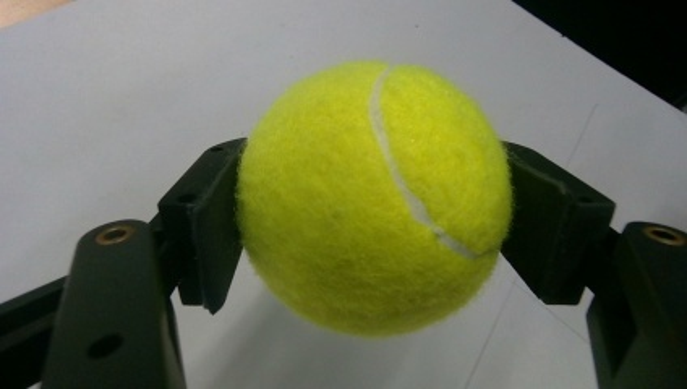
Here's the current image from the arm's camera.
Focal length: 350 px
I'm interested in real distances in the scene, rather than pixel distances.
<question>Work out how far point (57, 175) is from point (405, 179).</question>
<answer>Straight line: 17.5 centimeters.</answer>
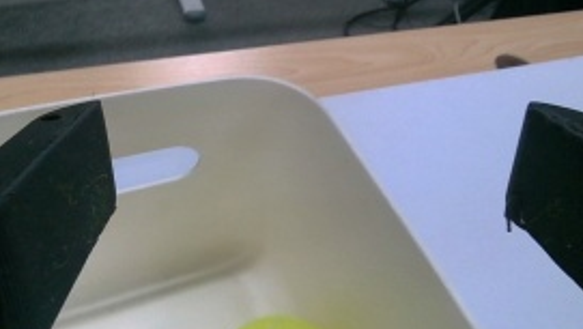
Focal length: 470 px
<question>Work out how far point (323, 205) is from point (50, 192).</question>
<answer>Straight line: 15.4 centimeters.</answer>
